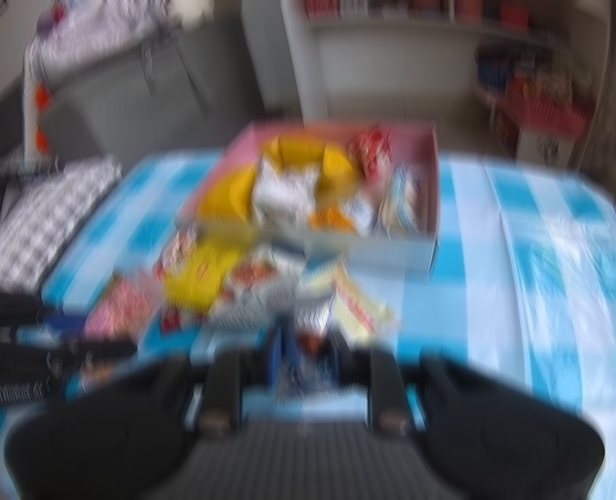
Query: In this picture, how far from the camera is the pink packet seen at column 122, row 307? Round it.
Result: 17 cm
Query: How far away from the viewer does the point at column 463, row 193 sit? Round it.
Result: 31 cm
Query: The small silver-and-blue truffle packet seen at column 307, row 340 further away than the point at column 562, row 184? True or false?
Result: false
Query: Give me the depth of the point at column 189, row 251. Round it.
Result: 28 cm
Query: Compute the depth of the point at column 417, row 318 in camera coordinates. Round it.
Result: 22 cm
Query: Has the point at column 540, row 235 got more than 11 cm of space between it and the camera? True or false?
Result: true
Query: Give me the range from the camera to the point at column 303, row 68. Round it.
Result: 79 cm
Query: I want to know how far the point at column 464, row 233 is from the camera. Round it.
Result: 27 cm
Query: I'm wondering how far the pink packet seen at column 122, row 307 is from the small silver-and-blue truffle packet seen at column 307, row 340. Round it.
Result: 12 cm
